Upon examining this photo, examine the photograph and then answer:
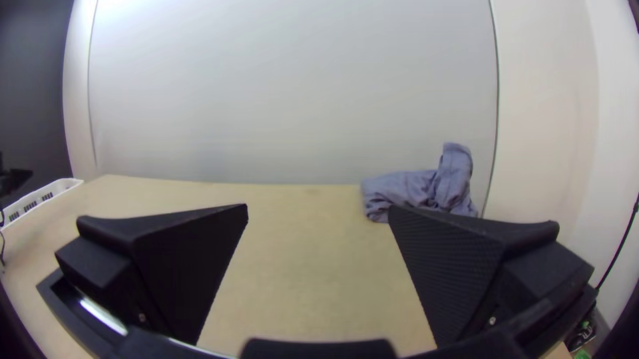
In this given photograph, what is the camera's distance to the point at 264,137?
0.69 m

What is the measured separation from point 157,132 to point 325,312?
0.85 m

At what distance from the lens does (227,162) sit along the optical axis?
2.345 feet

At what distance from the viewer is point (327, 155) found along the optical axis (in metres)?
0.68

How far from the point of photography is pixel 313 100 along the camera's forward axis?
64.6 cm

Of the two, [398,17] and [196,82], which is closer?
[398,17]

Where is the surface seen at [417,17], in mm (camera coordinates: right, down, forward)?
(293, -406, 555)

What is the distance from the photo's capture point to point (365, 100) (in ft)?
2.08

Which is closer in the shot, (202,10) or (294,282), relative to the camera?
(294,282)

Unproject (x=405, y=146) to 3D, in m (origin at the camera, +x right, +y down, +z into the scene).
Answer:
(0.257, -0.017, 0.656)

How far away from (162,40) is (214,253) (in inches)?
35.52

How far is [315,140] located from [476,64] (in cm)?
58.2

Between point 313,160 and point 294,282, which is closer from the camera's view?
point 294,282

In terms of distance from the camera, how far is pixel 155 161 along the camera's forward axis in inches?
29.26

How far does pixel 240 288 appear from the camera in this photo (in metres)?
0.24

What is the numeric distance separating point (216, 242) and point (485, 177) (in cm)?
85.5

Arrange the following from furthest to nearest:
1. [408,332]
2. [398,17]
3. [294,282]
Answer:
1. [398,17]
2. [294,282]
3. [408,332]

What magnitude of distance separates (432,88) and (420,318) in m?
0.61

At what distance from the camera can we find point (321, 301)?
222 millimetres

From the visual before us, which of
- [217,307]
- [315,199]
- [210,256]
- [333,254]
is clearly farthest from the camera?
[315,199]

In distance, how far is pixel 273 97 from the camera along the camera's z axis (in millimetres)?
653

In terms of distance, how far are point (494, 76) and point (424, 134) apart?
345 mm

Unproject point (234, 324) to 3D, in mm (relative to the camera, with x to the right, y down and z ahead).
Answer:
(-91, 185, 180)
